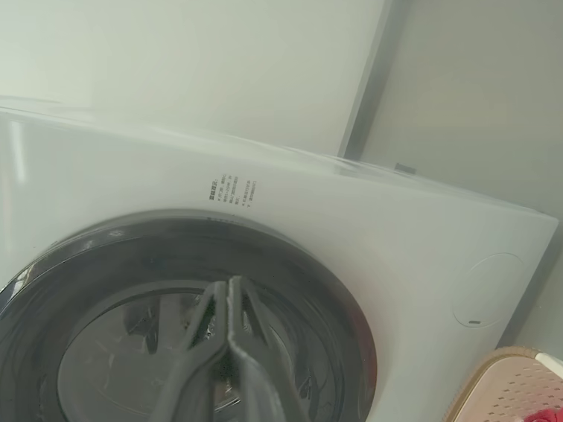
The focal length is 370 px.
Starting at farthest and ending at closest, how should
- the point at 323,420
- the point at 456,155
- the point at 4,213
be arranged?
1. the point at 456,155
2. the point at 323,420
3. the point at 4,213

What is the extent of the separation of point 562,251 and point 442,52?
48.2cm

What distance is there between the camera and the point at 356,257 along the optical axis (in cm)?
43.4

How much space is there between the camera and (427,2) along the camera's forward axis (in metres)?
0.894

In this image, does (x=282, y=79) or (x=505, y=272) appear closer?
(x=505, y=272)

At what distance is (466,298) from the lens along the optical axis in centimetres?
50.1

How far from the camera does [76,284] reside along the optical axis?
0.325 metres

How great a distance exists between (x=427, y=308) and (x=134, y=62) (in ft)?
2.654

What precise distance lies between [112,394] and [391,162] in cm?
79.7

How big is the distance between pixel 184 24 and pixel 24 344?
30.57 inches

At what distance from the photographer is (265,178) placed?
14.88 inches

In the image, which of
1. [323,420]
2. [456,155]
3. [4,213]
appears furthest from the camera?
[456,155]

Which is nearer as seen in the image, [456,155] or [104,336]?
[104,336]

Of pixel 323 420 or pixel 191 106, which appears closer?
pixel 323 420

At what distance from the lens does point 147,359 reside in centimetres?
44.1

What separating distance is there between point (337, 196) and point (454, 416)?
0.290 meters

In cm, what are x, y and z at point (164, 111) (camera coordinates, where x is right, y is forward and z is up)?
(-29.1, 91.9, 24.8)

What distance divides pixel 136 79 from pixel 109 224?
0.678 meters

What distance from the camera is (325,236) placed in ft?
1.359

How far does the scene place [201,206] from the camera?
0.365m

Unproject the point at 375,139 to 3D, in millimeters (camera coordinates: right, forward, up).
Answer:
(248, 1074, 189)

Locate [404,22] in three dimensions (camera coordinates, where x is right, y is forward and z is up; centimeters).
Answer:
(28.8, 99.6, 45.0)

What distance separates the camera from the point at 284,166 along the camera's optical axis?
1.254 feet
